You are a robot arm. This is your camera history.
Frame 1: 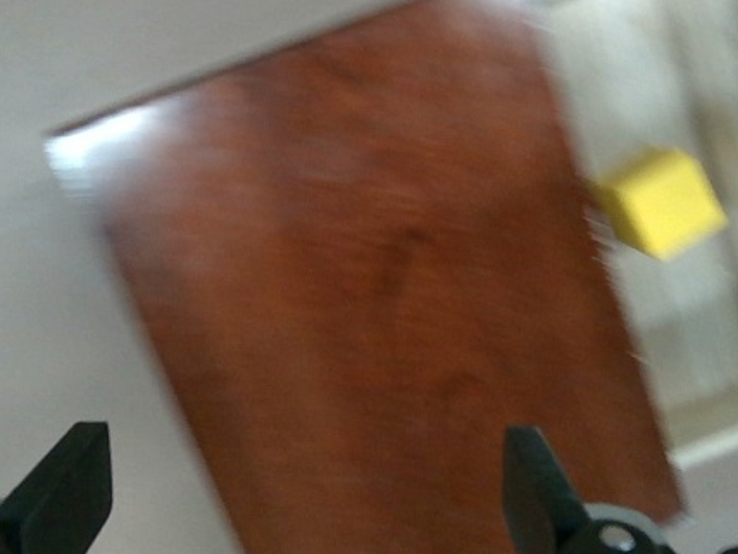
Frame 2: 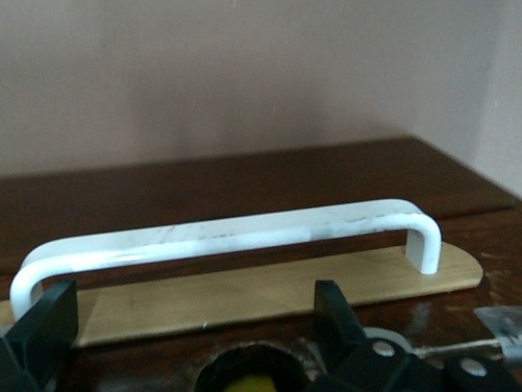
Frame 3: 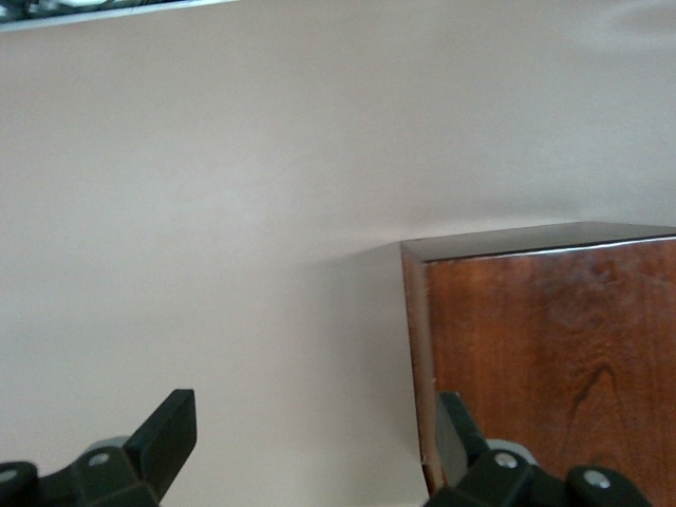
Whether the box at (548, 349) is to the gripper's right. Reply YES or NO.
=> YES
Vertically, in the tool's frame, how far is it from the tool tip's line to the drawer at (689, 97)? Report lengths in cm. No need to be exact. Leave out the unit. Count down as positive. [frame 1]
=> -11
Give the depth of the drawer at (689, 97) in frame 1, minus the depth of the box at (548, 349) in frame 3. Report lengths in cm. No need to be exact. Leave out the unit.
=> 8
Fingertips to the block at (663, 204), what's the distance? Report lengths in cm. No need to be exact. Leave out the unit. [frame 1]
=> 35
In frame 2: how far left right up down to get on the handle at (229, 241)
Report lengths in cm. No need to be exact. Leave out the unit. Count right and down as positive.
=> [1, -3]
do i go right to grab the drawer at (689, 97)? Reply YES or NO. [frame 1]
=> YES
